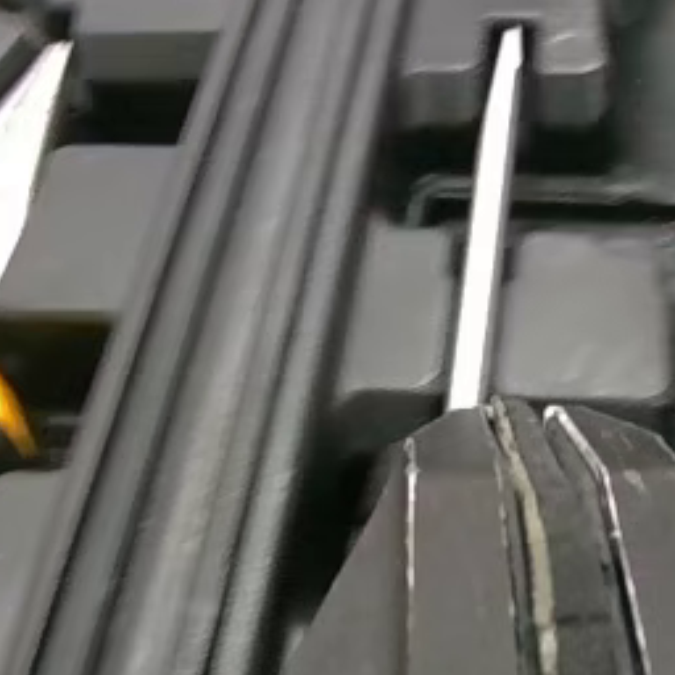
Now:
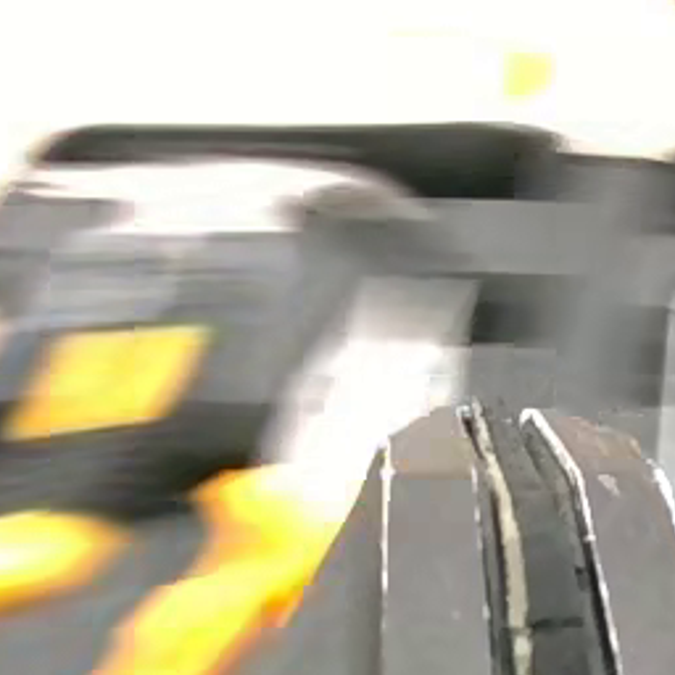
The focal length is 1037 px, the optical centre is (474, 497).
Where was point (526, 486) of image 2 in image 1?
moved
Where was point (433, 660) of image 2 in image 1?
moved
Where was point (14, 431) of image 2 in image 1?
out of view
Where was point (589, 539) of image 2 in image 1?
moved
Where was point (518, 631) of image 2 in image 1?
moved
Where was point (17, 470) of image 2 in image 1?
out of view
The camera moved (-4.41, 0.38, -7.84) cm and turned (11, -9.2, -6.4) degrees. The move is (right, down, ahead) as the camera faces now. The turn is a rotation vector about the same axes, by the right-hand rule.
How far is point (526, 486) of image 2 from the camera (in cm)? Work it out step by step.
Same point in image 1: it moved, so can't triangulate
Depth ≈ 7.5 cm
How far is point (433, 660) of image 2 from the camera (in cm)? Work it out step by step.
Same point in image 1: it moved, so can't triangulate
Depth ≈ 6.1 cm
